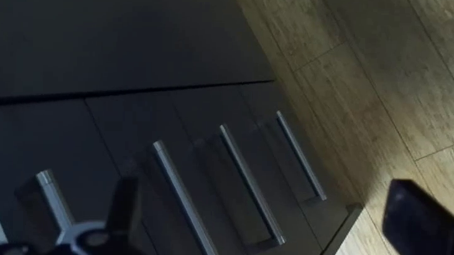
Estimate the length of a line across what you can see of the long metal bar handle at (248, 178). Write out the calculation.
True span ≈ 17.6 cm
Edge pixels: (221, 124), (282, 244)
Apparent span = √((282 − 221)² + (244 − 124)²) = 135 px
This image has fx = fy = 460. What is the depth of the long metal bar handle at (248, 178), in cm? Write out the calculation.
Distance = focal length × true span / apparent span = 460 × 17.6 / 135 = 60.0 cm
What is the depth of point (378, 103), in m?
1.01
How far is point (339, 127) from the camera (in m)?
1.06
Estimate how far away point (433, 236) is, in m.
0.13
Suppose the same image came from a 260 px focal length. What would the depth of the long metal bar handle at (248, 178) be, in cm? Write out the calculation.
Distance = focal length × true span / apparent span = 260 × 17.6 / 135 = 33.9 cm
